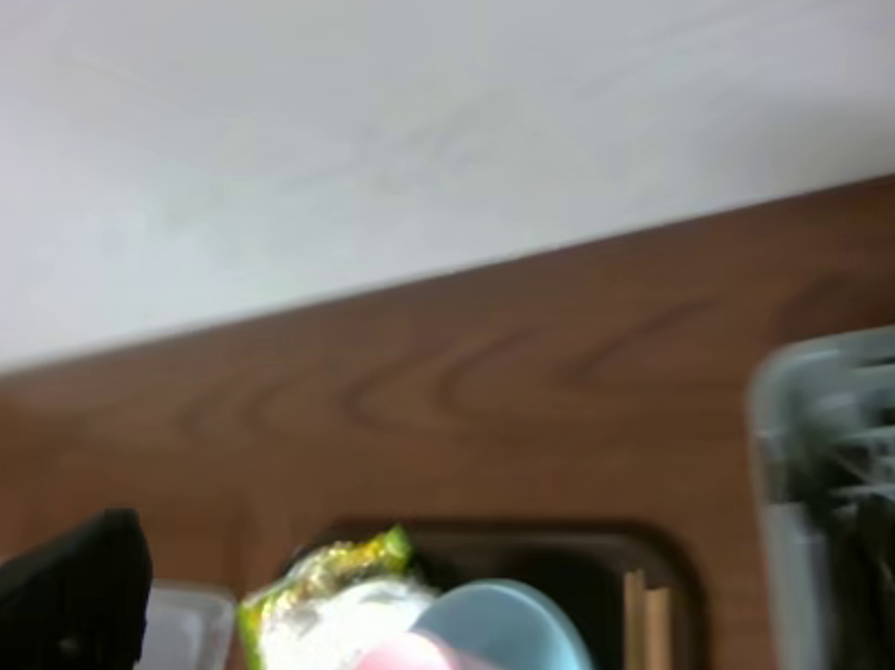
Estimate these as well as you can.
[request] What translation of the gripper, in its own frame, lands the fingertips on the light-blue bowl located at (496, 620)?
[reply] Right: 0.2 in / down: 9.6 in / forward: 8.1 in
